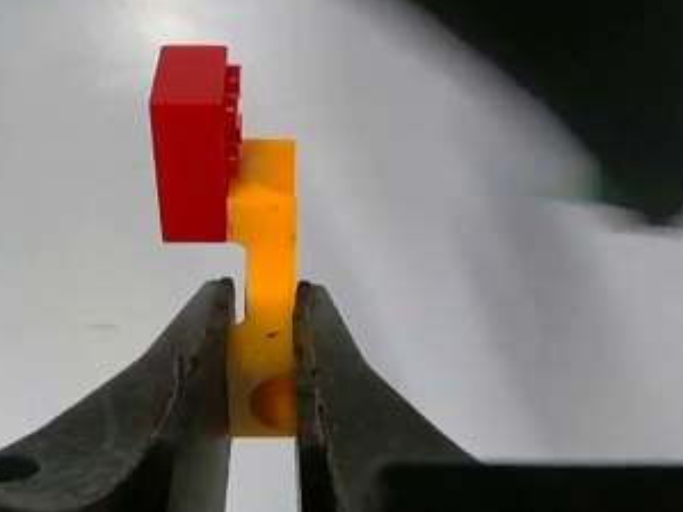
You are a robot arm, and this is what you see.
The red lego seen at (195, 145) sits 121 mm from the camera.
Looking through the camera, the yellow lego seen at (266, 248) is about 129 mm away.
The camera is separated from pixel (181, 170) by 123 mm.
